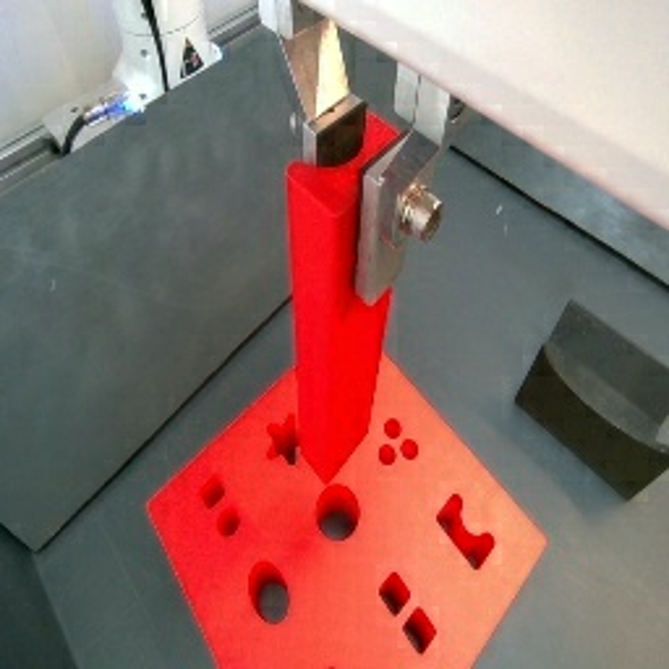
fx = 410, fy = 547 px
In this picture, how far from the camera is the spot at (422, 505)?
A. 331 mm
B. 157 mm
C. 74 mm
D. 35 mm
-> A.
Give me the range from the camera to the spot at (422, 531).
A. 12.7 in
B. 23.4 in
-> A.
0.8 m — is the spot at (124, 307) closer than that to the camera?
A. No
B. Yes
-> B.
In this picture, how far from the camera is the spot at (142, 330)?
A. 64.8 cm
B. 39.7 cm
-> B.
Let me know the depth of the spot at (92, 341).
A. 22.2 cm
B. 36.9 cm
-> B.
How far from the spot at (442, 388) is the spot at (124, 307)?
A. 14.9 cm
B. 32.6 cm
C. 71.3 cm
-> B.
